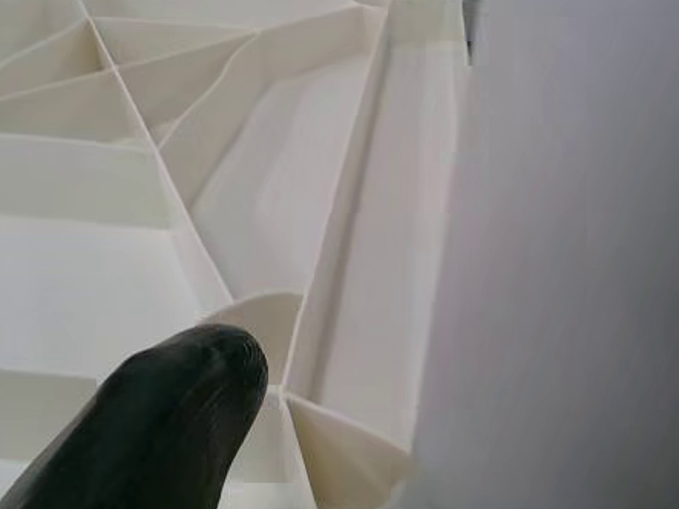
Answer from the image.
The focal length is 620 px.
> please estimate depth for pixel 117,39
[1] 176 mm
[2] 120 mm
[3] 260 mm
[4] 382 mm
[4]
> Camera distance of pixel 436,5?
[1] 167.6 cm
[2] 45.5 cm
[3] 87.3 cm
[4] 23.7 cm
[2]
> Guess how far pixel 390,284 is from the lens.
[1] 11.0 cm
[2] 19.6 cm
[2]
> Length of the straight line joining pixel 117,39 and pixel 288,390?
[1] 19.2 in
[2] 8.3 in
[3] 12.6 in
[3]
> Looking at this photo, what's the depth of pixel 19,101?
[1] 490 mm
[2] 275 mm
[2]
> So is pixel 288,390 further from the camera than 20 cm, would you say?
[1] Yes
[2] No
[2]
